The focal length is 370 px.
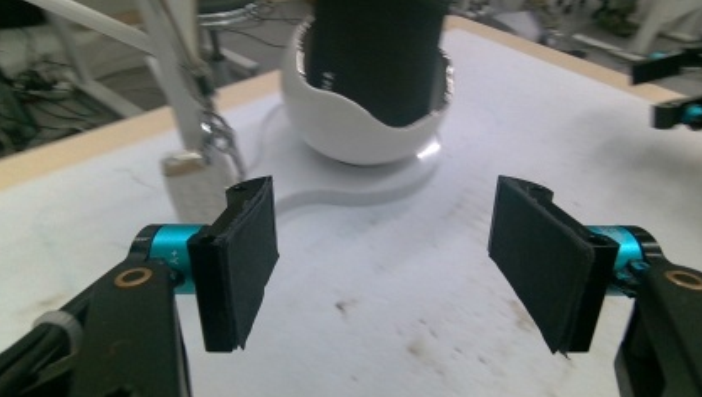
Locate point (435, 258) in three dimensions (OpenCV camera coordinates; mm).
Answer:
(61, 43, 263)

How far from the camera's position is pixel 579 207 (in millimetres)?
311

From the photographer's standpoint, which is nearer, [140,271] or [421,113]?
[140,271]

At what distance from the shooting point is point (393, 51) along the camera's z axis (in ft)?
0.873

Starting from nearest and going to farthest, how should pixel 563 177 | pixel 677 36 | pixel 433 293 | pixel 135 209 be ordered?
pixel 433 293, pixel 135 209, pixel 563 177, pixel 677 36

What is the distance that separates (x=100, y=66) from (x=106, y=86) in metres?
0.221

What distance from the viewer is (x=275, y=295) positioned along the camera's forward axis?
234mm

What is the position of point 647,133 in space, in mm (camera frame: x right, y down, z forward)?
(336, -73, 410)

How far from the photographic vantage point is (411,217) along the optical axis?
29.1 cm

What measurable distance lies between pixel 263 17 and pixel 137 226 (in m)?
2.338

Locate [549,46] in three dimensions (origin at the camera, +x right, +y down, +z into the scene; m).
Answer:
(1.126, -0.863, 2.053)

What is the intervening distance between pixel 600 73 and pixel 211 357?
606mm

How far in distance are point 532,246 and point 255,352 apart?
0.566 feet

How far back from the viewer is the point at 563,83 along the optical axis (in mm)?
490

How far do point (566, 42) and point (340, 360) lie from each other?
2.538 m

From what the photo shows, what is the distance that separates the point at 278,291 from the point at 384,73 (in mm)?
172

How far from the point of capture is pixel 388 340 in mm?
217

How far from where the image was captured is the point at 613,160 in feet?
1.201

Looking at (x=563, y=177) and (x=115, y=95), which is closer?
(x=563, y=177)

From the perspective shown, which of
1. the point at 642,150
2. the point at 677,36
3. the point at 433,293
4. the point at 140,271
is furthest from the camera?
the point at 677,36

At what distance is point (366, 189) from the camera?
0.291 meters

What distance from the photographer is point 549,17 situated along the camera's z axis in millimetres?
2396

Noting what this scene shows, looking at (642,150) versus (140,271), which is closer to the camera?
(140,271)
